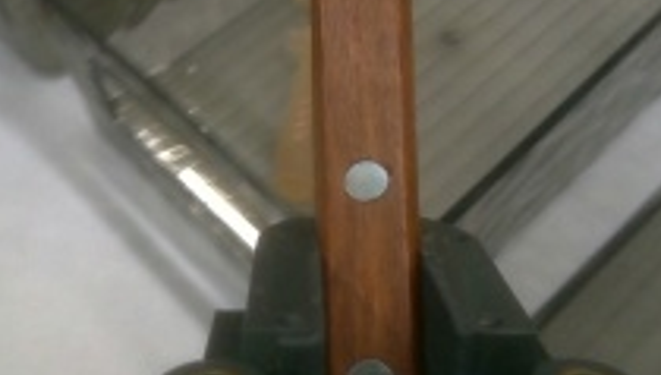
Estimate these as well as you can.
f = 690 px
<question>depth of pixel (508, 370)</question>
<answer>7.1 cm</answer>
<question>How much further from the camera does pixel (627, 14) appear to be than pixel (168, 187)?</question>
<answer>5.7 cm</answer>
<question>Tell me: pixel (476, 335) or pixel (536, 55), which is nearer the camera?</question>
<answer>pixel (476, 335)</answer>
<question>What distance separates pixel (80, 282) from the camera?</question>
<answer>23.1 cm</answer>
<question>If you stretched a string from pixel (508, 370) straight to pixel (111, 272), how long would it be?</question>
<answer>18.7 cm</answer>
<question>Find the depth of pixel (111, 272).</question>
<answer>23.3 cm</answer>
